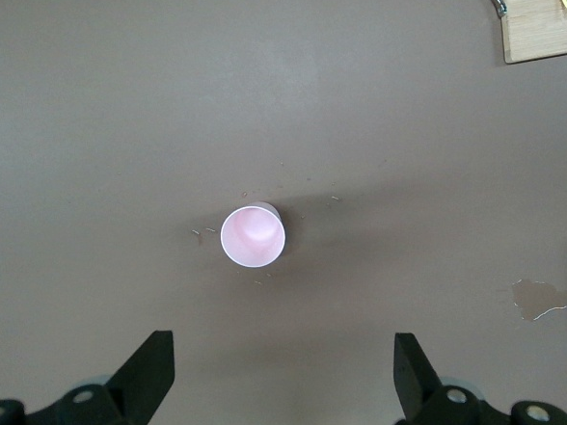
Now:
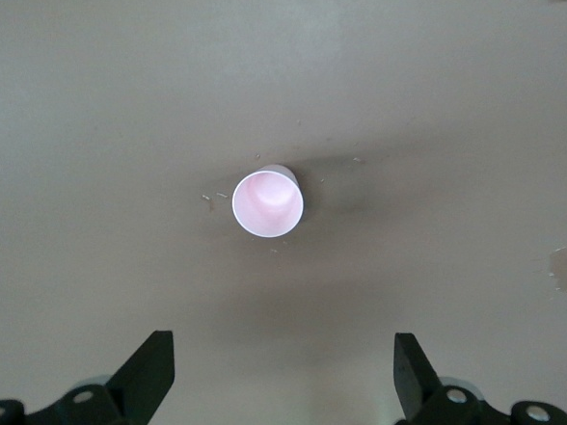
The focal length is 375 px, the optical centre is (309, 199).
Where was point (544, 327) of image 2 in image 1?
[513, 355]
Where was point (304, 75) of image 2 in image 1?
[287, 123]
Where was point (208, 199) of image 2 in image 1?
[198, 233]
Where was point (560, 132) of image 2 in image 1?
[513, 174]
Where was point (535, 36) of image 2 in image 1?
[485, 93]
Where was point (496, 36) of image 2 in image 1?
[452, 92]
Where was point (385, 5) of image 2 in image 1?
[357, 65]
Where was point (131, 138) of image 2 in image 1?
[129, 176]
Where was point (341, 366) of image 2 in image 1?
[322, 398]
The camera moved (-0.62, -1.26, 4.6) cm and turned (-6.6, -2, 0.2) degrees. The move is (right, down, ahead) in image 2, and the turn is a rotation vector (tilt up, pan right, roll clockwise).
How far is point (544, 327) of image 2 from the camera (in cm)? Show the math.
Same point in image 1: (513, 355)
Lens distortion: small
With the camera's turn undone = (513, 355) rotated by (6.6, 2, -0.2) degrees = (522, 308)
Disparity in x = 522 − 544 = -22 px
Pixels from centre = 522 − 309 = 213 px
Depth = (focal length × move right − pixels from centre × move ahead) / disparity = (375 × (-0.62) − 213 × 4.6) / (-22) = (-232.5 − 979.8) / (-22) = -1212.3 / (-22) = 55.1 cm
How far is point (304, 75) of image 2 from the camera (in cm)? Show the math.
Same point in image 1: (287, 123)
Lens distortion: small
With the camera's turn undone = (287, 123) rotated by (6.6, 2, -0.2) degrees = (299, 77)
Disparity in x = 299 − 304 = -5 px, too small to triangulate
Depth by eye ≈ 44.2 cm
